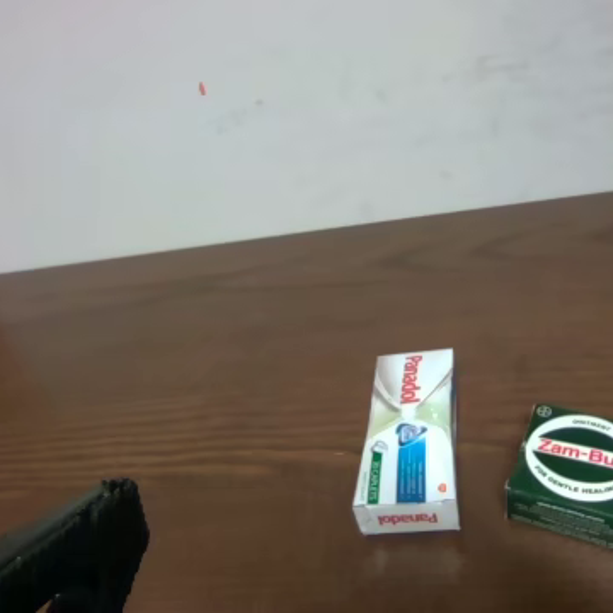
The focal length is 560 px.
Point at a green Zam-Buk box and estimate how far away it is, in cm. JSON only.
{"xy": [583, 470], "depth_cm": 26.5}
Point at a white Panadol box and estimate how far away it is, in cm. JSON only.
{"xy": [406, 494], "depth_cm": 26.8}
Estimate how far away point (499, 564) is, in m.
0.26
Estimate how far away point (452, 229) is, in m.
0.57
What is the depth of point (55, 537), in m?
0.07
